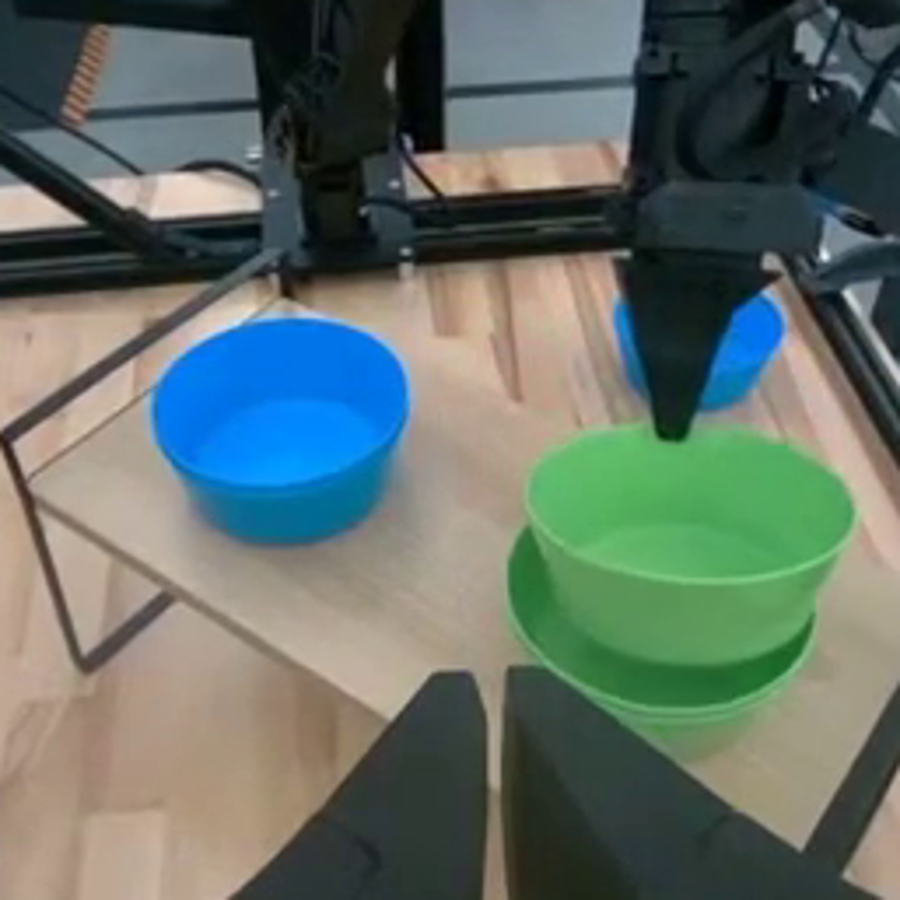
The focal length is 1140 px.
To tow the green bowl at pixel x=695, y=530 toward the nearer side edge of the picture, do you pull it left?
No
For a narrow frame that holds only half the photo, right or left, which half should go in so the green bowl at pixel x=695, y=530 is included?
Right
